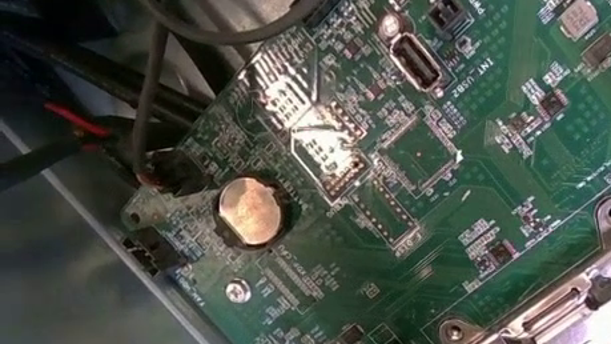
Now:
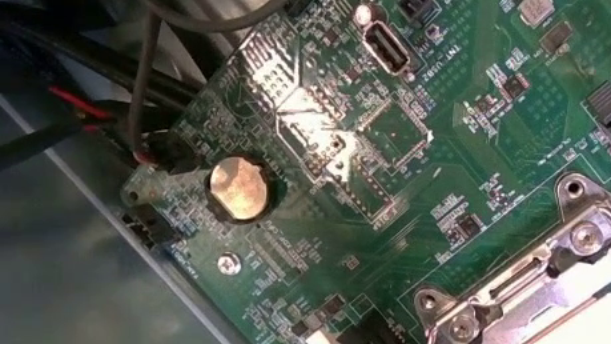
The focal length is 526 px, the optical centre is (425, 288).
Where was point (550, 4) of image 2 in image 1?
[594, 15]
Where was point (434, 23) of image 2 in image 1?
[466, 35]
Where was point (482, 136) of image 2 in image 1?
[516, 157]
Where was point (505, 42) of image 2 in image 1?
[543, 55]
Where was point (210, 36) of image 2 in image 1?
[220, 49]
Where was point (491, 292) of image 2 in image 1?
[525, 324]
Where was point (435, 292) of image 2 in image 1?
[462, 323]
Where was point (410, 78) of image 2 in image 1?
[439, 93]
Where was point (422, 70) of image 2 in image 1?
[452, 85]
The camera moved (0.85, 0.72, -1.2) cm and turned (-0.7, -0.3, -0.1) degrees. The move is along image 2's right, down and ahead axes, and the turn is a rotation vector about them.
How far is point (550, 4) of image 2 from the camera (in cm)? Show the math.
Same point in image 1: (594, 15)
Lens distortion: small
Corrected for the turn = (594, 15) rotated by (0.7, 0.3, 0.1) degrees = (599, 7)
Shift in x = 599 - 550 = 49 px
Pixels from centre = 599 - 425 = 174 px
Depth = (focal length * move right - pixels from centre * move ahead) / shift = (526 * 0.85 - 174 * (-1.2)) / 49 = (447.1 - (-208.8)) / 49 = 655.9 / 49 = 13.4 cm
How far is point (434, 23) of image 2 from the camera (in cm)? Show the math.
Same point in image 1: (466, 35)
Lens distortion: small
Corrected for the turn = (466, 35) rotated by (0.7, 0.3, 0.1) degrees = (469, 27)
Shift in x = 469 - 434 = 35 px
Pixels from centre = 469 - 425 = 44 px
Depth = (focal length * move right - pixels from centre * move ahead) / shift = (526 * 0.85 - 44 * (-1.2)) / 35 = (447.1 - (-52.8)) / 35 = 499.9 / 35 = 14.3 cm
